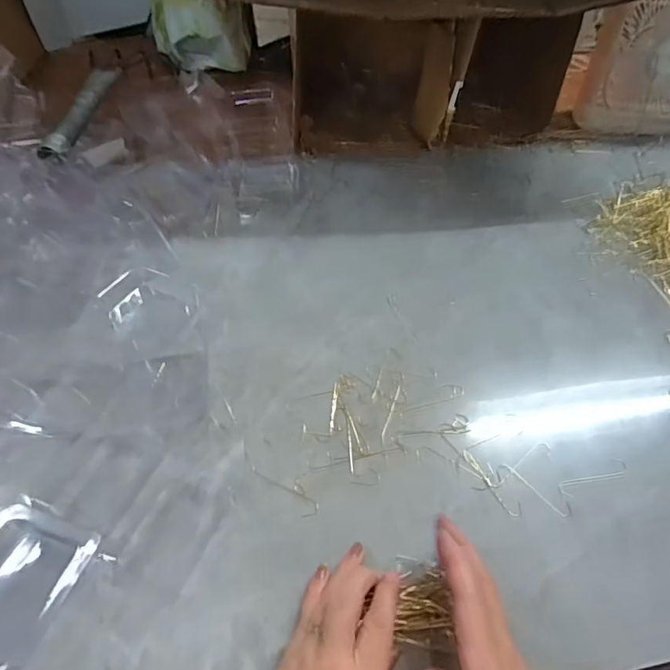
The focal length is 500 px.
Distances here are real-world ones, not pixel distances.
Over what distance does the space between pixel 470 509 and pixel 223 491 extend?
0.186 meters

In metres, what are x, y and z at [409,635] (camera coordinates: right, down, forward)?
(0.049, 0.192, 0.314)

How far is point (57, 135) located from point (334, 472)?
47.0 centimetres

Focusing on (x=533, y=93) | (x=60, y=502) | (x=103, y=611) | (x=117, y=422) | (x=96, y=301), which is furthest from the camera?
(x=533, y=93)

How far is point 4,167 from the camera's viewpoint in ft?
1.867

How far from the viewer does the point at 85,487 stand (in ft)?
1.307

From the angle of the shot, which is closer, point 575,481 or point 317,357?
point 575,481

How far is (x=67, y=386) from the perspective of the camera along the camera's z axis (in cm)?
44.7

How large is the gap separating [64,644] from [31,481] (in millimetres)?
121

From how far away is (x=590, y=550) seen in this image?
34.6cm

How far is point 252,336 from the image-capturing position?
1.564 ft

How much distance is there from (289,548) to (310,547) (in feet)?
0.048

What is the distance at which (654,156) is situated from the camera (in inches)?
25.98

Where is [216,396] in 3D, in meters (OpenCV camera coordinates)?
(-0.098, 0.052, 0.440)

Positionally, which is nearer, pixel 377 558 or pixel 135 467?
pixel 377 558

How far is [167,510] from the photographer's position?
38.1 cm

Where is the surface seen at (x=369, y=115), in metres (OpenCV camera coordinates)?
(0.053, -0.317, 0.725)

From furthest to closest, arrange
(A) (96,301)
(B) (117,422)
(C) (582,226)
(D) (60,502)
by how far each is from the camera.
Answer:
(C) (582,226) > (A) (96,301) > (B) (117,422) > (D) (60,502)

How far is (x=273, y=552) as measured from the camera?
0.359 m

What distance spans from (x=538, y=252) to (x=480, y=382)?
20.1cm

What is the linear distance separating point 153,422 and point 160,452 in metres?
0.029

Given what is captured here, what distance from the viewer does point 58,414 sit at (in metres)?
0.430

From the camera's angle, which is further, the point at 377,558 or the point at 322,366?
the point at 322,366
